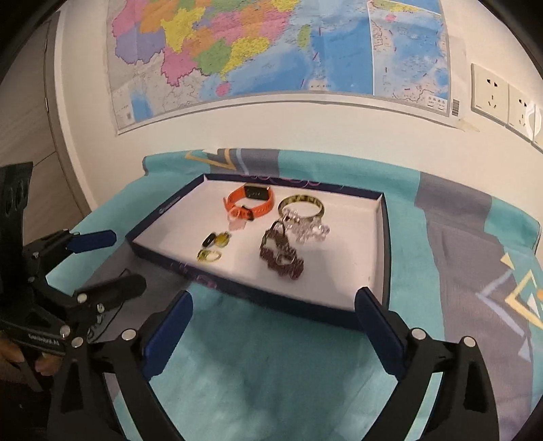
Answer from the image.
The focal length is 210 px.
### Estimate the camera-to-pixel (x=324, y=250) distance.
0.221 m.

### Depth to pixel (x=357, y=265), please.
0.200 m.

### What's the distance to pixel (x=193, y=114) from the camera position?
0.388 m.

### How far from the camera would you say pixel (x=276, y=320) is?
0.164 m.

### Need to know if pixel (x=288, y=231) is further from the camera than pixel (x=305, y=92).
No.

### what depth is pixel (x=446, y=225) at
0.223 m.

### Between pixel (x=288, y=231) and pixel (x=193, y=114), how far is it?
0.365 m.

